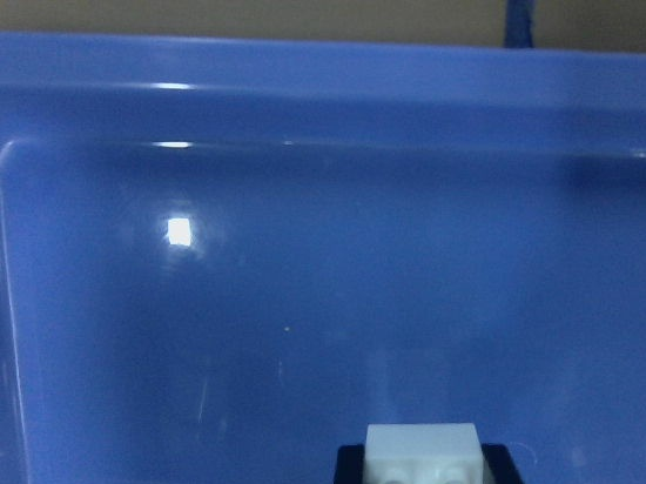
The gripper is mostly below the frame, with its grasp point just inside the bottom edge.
Prompt: distance camera the block
Answer in cm. Return JSON.
Response: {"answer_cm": 14.2}

